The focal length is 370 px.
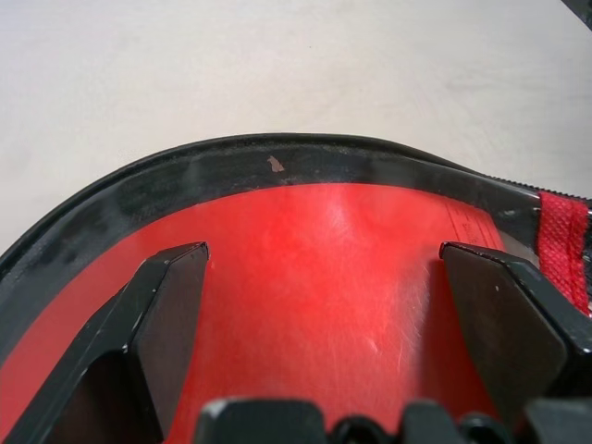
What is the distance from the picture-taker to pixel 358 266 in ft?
0.35

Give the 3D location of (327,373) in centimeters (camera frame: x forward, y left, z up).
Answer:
(9.2, -0.7, -3.8)

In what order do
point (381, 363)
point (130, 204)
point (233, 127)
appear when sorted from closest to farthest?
point (381, 363) < point (130, 204) < point (233, 127)

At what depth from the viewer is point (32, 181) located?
0.16m

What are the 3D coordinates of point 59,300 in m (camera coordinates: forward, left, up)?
(0.105, 0.071, -0.023)

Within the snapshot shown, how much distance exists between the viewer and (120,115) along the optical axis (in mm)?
191

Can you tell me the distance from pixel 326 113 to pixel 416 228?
0.09m

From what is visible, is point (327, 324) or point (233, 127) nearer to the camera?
point (327, 324)

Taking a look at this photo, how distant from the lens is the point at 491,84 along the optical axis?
0.635ft

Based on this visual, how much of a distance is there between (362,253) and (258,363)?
0.142 feet

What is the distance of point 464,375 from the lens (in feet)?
0.29

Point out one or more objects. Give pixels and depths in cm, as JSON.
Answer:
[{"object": "red paddle", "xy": [352, 278], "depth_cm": 10.5}]

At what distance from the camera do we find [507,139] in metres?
0.17

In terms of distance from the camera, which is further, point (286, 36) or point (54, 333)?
point (286, 36)

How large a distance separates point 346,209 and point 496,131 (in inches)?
3.90

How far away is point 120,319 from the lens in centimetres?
6.3

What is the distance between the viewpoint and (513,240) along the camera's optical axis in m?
0.11

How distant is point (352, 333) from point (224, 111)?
0.14 m
